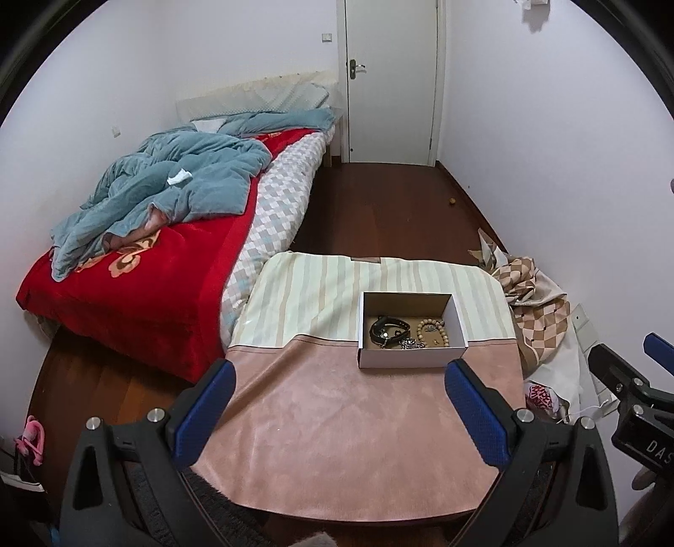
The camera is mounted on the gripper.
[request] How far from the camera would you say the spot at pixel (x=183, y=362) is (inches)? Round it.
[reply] 23 inches
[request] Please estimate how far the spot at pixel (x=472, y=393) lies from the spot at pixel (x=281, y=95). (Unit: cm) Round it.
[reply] 239 centimeters
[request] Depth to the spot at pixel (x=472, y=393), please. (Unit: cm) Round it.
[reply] 8 centimeters
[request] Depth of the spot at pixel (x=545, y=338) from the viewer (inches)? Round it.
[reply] 27 inches
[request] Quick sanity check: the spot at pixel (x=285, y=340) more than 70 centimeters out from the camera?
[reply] no
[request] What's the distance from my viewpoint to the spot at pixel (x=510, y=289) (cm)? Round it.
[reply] 79 centimeters
